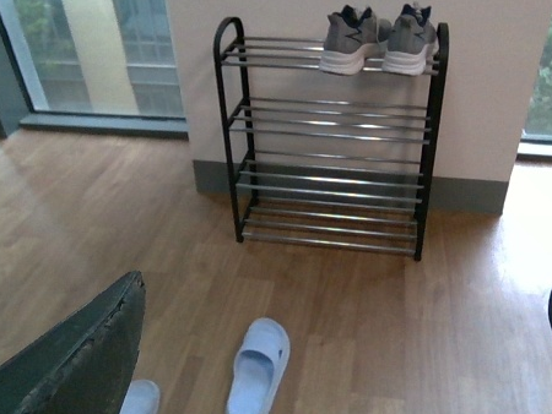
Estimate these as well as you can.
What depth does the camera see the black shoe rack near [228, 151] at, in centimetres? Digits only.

125.1

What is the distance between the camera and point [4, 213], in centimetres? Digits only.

145.4

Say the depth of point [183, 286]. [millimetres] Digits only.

1149

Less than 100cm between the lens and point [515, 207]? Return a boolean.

False

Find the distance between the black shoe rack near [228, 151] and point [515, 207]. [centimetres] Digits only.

80.2

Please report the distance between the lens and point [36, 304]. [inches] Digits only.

45.6

